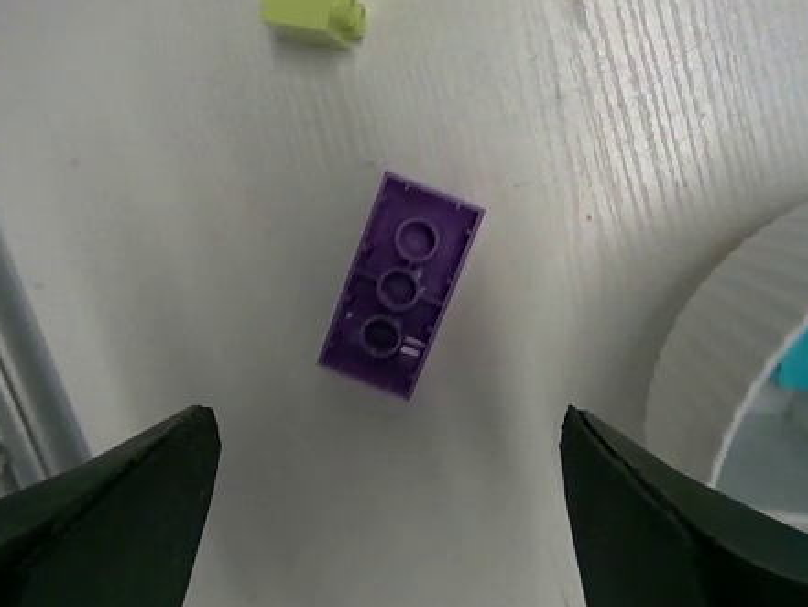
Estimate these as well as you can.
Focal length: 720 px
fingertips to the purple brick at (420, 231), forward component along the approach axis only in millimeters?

80

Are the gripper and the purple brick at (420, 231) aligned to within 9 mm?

Nope

